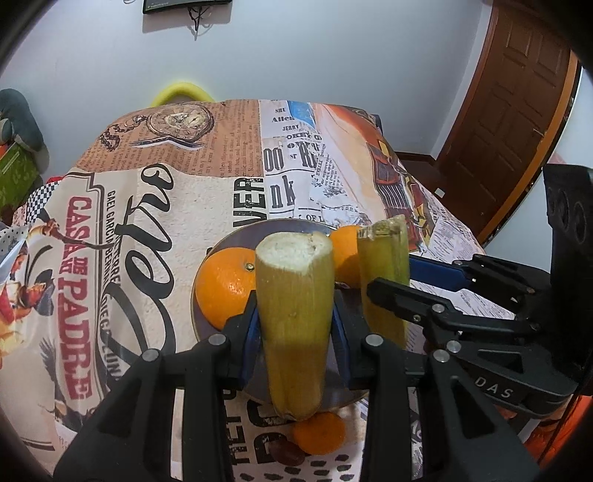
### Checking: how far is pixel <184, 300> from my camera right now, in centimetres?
Around 18.3 centimetres.

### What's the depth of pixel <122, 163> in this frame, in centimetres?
Around 25.1 centimetres.

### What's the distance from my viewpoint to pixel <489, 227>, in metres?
Around 0.925 metres.

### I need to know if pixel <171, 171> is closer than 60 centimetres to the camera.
Yes.

